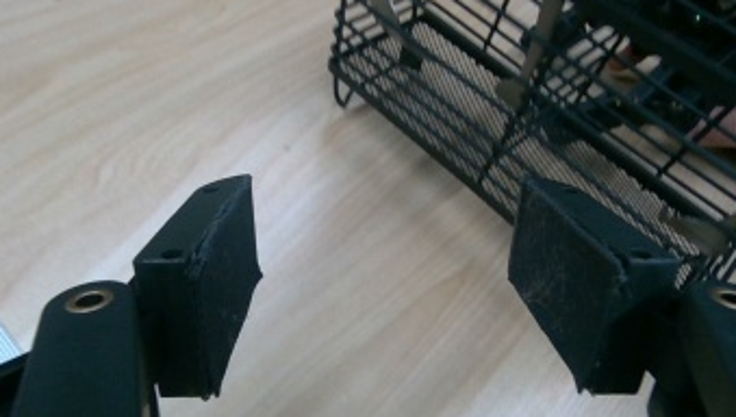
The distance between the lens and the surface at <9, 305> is 185 mm.
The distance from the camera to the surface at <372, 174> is 256 mm.
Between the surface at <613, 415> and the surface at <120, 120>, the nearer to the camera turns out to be the surface at <613, 415>.
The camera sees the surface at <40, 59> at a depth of 264 mm.
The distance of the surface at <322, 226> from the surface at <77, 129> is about 137 mm.
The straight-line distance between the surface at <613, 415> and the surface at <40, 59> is 346 mm.
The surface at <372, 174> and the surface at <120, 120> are 137 mm apart.
